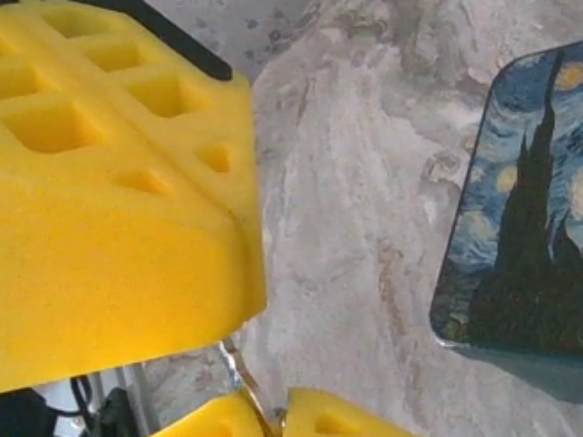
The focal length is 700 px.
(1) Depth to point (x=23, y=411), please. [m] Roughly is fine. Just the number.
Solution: 0.46
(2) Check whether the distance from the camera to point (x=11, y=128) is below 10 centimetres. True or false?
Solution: true
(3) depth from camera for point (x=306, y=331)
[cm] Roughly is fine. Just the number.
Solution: 45
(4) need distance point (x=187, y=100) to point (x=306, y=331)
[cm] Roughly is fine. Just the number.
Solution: 36
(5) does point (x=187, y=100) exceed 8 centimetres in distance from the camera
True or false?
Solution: true
